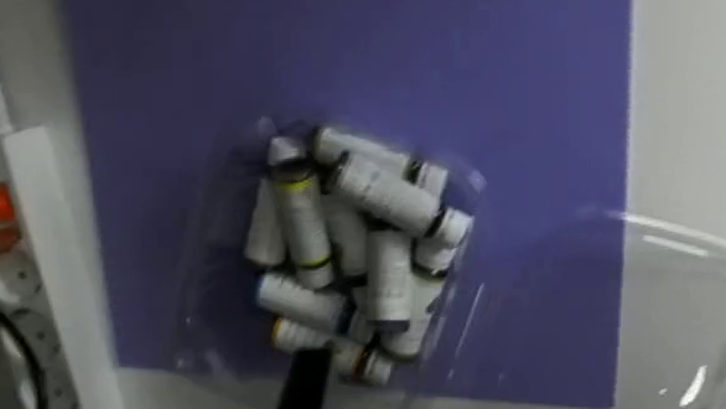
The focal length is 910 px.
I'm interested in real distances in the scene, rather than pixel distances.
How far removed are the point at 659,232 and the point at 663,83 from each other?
82mm

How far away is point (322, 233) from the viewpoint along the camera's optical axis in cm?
52.2

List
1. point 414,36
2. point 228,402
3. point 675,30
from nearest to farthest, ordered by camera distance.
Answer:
point 675,30 → point 414,36 → point 228,402

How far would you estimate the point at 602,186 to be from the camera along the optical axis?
501 mm

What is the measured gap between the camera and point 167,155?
56.2cm

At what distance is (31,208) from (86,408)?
135 millimetres

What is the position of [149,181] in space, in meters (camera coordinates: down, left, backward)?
(-0.013, 0.131, -0.571)

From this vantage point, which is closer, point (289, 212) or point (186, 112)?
point (289, 212)

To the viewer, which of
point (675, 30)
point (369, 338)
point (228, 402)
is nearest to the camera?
point (675, 30)

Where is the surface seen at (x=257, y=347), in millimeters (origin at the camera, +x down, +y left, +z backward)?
(93, 68, -585)

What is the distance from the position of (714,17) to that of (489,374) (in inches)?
9.44

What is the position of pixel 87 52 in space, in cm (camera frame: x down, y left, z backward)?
(-8.9, 16.2, -55.8)

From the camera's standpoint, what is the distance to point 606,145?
0.49 metres

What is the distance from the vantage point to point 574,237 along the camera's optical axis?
512mm

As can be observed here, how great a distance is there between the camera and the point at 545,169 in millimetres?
506

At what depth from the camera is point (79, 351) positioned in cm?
59.8

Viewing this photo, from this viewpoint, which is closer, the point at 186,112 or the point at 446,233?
the point at 446,233

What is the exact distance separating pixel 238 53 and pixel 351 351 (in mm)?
186

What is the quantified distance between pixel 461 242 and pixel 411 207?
0.04 metres

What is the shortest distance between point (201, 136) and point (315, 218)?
9.3 centimetres

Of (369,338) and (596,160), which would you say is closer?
(596,160)

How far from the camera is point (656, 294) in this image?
51.0 cm

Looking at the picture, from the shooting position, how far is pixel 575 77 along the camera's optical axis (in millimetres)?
489
